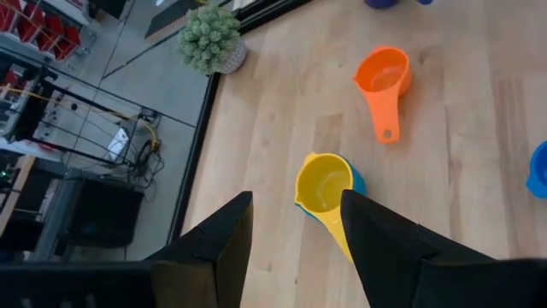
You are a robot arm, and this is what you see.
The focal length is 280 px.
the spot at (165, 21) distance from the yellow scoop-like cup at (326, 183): 404 cm
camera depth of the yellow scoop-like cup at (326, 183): 38 cm
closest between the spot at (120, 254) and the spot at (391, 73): the spot at (391, 73)
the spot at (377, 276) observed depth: 8 cm
